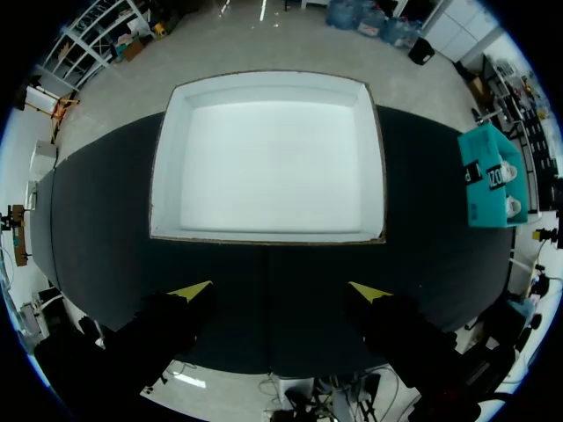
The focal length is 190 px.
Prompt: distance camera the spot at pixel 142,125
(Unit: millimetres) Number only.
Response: 358

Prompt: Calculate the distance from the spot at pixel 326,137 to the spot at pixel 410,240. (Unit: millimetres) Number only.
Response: 296

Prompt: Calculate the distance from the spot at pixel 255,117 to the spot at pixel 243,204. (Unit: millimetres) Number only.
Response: 187

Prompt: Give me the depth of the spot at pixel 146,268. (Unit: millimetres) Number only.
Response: 353

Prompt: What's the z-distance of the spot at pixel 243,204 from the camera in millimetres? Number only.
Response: 349

